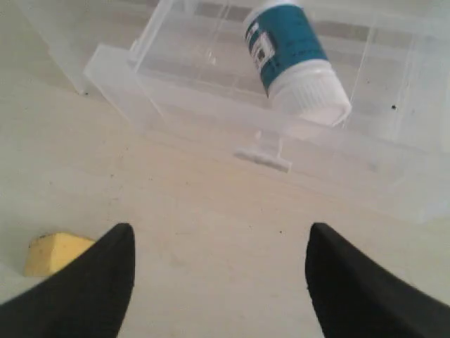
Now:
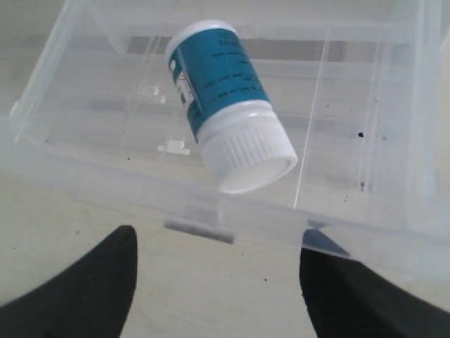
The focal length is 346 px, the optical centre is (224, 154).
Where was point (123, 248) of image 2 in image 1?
on the gripper
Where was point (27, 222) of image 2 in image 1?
[79, 154]
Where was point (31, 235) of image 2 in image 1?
[83, 165]
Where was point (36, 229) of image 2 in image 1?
[88, 161]
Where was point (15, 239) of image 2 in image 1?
[67, 167]
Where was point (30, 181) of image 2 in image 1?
[83, 119]
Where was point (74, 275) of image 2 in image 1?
on the gripper
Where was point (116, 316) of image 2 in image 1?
on the gripper
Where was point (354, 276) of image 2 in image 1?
on the gripper
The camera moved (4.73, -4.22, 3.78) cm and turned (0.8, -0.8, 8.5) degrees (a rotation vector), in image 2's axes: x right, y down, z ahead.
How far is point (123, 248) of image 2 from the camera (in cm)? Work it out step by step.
In image 1: it moves with the camera, so can't triangulate
Depth by eye: about 9.8 cm
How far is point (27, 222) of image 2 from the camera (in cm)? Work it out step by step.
In image 1: (79, 154)
Lens distortion: small
Corrected for the turn = (79, 154) rotated by (-0.8, 0.8, -8.5) degrees = (86, 180)
Shift in x = 86 - 27 = 59 px
Pixels from centre = 86 - 224 = -138 px
Depth = (focal length * move right - pixels from centre * move ahead) / shift = (346 * 4.73 - (-138) * 3.78) / 59 = (1636.58 - (-521.64)) / 59 = 2158.22 / 59 = 36.6 cm
